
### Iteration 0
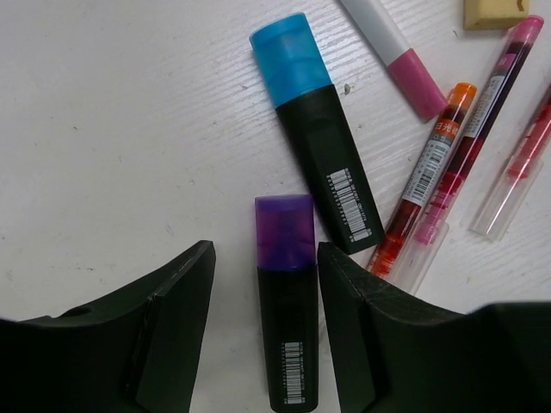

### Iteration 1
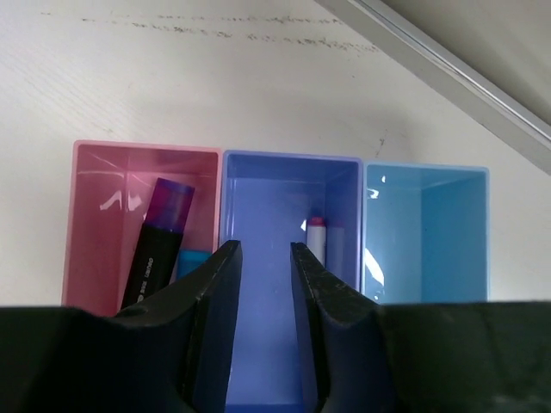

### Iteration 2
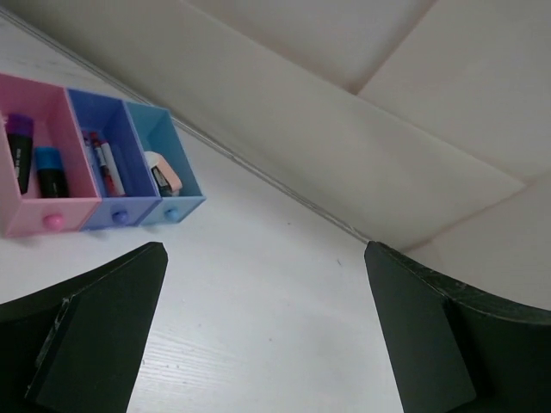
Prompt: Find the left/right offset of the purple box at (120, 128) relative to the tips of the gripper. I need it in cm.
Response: 21.3 cm left

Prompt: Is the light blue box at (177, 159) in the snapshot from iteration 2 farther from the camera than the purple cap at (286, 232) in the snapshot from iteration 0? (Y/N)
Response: Y

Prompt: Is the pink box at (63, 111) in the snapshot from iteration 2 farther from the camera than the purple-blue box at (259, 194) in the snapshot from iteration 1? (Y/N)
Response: Y

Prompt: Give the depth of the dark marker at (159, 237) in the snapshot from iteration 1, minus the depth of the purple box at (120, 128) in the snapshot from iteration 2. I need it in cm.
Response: -24.9 cm

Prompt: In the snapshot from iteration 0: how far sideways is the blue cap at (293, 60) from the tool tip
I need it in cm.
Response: 1.2 cm right

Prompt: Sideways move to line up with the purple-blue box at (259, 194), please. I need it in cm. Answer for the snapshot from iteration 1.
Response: 0.7 cm left

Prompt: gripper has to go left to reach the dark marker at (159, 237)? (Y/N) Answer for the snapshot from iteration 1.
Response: Y

